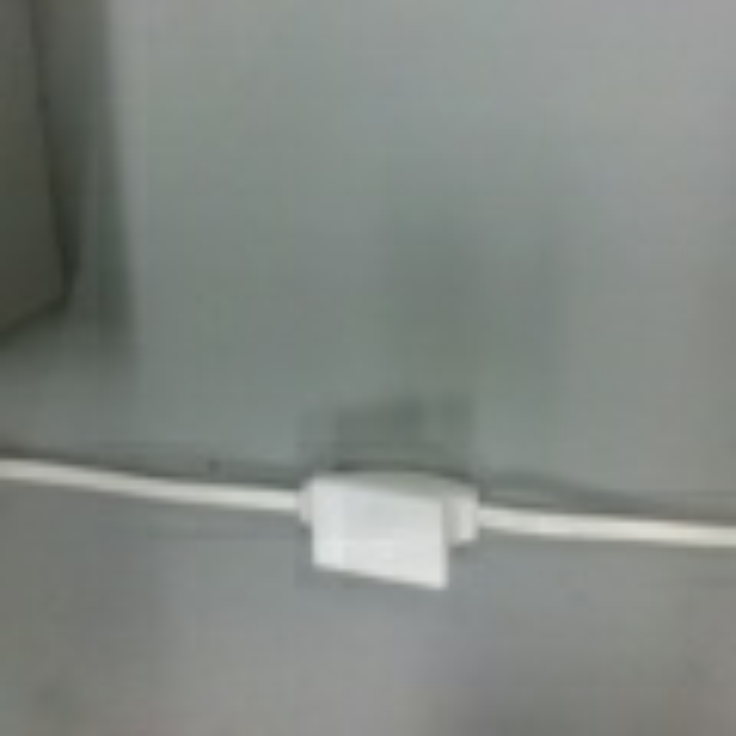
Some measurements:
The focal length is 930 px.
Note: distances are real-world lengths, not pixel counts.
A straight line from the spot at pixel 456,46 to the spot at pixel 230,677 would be 22.9 cm long.
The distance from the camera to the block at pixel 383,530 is 28.6 cm.
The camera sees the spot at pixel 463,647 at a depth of 32.6 cm.
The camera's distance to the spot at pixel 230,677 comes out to 34.1 cm.
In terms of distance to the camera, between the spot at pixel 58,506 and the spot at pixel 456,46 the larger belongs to the spot at pixel 58,506.
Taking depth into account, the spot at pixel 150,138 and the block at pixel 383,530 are 13.9 cm apart.
